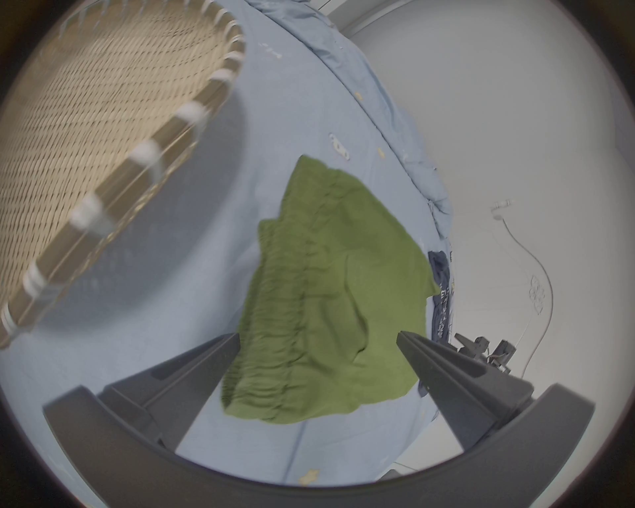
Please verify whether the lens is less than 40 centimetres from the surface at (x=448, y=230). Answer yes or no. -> No.
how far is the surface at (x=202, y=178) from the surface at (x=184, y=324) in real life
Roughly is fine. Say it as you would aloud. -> Eleven centimetres.
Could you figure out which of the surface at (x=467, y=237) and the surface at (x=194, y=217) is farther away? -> The surface at (x=467, y=237).
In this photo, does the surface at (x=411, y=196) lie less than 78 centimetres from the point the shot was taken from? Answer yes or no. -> Yes.
